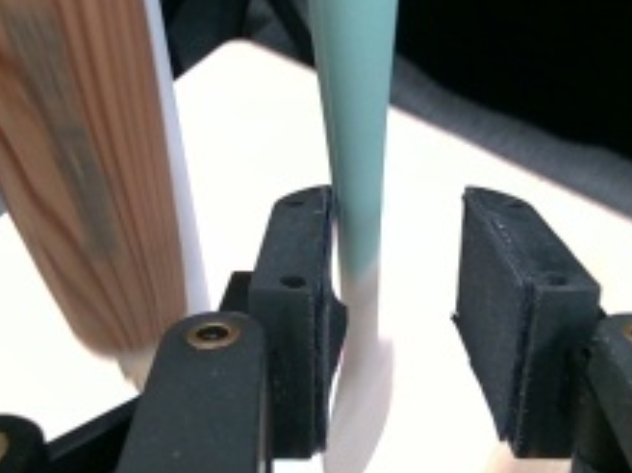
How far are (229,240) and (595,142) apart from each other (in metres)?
1.049

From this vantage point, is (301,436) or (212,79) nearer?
(301,436)

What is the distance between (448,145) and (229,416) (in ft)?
1.809

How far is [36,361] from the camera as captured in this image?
17.33 inches

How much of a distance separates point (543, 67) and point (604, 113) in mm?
160

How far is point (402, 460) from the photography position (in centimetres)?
40.5

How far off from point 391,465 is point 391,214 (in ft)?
0.706

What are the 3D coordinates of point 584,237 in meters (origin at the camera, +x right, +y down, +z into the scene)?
(0.232, 0.001, 0.526)

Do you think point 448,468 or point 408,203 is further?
point 408,203

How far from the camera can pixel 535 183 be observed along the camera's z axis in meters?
0.562

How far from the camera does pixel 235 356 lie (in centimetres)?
7.2

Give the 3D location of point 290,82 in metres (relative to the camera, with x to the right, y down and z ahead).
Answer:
(-0.025, -0.155, 0.634)

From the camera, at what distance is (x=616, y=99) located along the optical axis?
1.201 m

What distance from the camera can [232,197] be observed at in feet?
1.763

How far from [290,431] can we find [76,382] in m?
0.388

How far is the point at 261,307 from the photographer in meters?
0.081

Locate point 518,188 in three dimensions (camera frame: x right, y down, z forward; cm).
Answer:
(18.3, -4.3, 55.7)

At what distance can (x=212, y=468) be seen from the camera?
0.056 metres

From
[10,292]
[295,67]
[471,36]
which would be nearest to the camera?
[10,292]

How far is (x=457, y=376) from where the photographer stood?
17.45 inches

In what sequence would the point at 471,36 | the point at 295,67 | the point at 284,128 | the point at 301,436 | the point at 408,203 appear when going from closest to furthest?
the point at 301,436
the point at 408,203
the point at 284,128
the point at 295,67
the point at 471,36

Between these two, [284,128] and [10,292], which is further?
[284,128]

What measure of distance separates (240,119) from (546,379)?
54.0 cm
